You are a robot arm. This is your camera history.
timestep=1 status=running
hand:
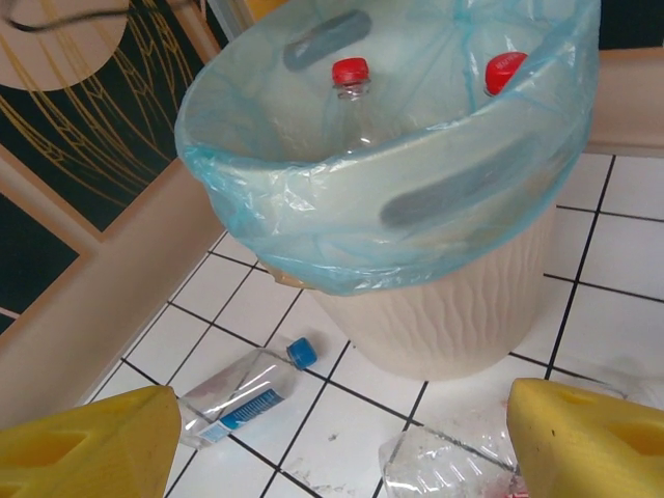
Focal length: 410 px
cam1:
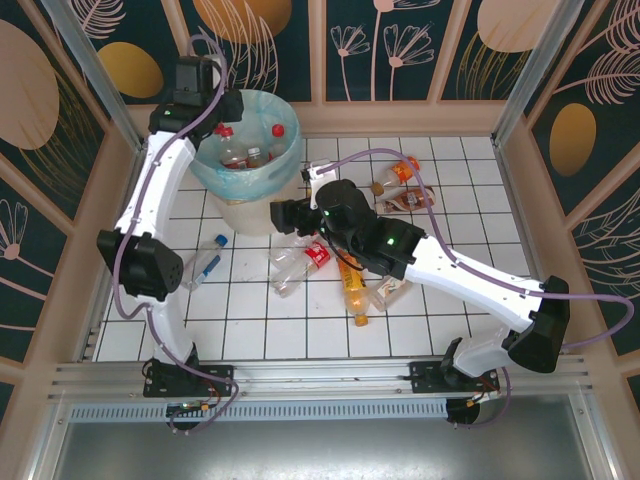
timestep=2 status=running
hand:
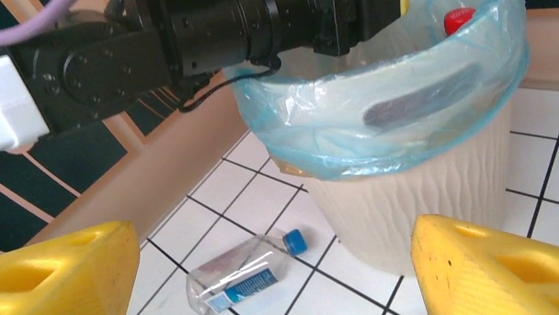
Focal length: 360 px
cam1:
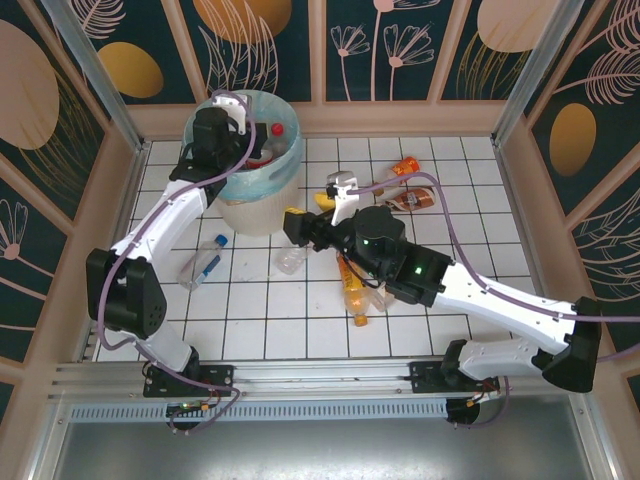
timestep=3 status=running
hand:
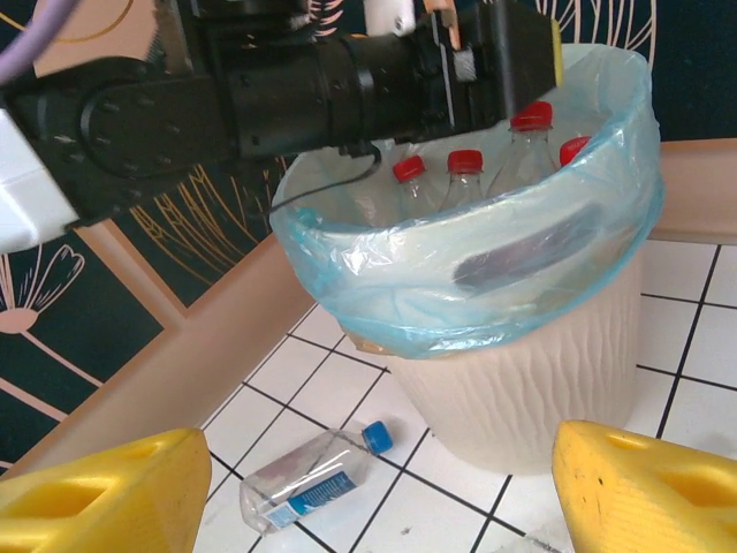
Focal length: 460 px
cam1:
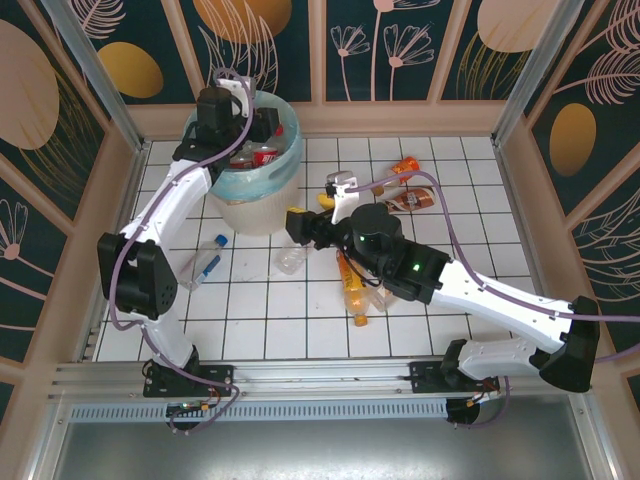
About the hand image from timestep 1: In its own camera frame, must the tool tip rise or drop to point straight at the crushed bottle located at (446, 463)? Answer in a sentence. For the jaws to point directly at the crushed bottle located at (446, 463), the camera frame direction is down.
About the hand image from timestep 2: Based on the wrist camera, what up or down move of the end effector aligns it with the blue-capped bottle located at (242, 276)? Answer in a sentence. In the end effector's frame, the blue-capped bottle located at (242, 276)'s up/down displacement from the approach line is 32.2 centimeters down.
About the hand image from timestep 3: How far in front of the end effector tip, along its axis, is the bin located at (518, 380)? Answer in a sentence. The approach-axis offset between the TCP and the bin located at (518, 380) is 17.7 centimeters.
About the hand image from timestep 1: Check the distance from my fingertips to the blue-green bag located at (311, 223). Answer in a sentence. The distance from the fingertips to the blue-green bag located at (311, 223) is 12.3 centimeters.
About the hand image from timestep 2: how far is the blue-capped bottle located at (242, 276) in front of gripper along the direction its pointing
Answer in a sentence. Counting only the direction the gripper points, the blue-capped bottle located at (242, 276) is ahead of the jaw tips by 23.9 centimeters.
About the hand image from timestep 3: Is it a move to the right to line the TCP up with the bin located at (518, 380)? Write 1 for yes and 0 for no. 1
